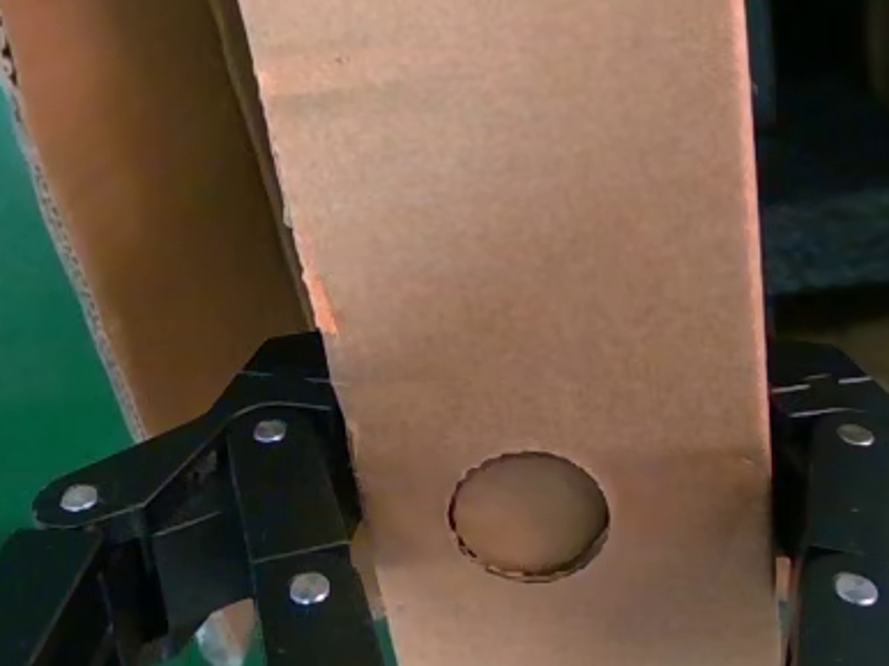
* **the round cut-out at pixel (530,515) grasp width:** 2.2 cm
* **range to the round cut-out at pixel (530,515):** 13.5 cm
